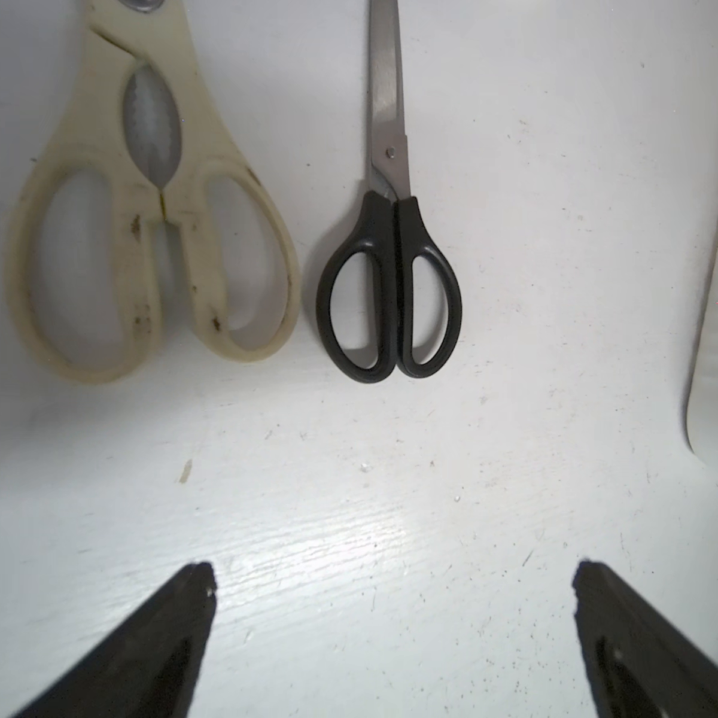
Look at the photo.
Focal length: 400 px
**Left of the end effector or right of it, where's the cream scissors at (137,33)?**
Left.

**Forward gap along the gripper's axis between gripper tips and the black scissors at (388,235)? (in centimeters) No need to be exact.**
11 centimetres.

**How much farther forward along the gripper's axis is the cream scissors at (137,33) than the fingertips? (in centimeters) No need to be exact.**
9 centimetres.

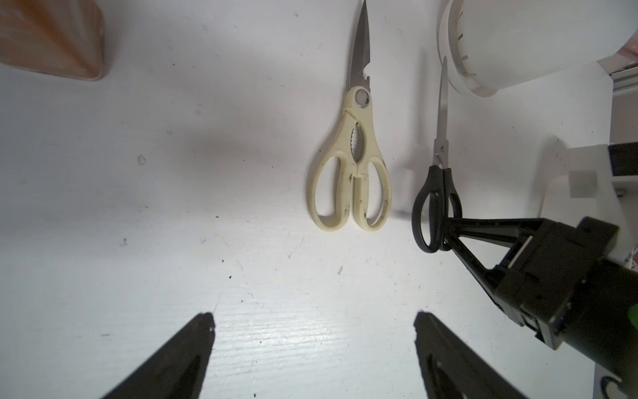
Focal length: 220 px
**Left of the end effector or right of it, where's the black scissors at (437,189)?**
Right.

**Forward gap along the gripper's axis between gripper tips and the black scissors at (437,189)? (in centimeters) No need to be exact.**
11 centimetres.

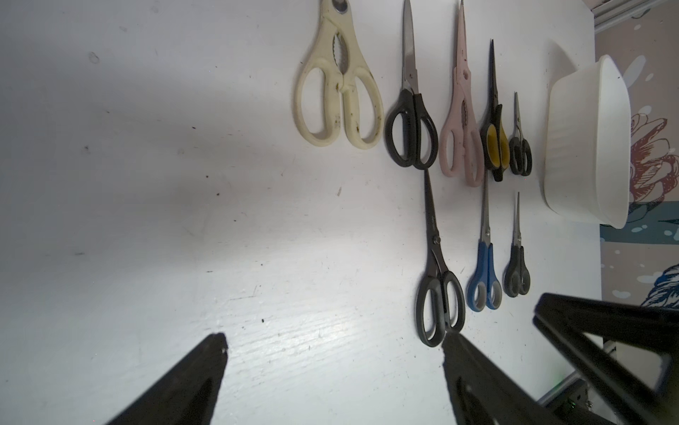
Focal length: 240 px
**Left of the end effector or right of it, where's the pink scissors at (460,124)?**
Right.

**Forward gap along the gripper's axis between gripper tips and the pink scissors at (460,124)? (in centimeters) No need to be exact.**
23 centimetres.

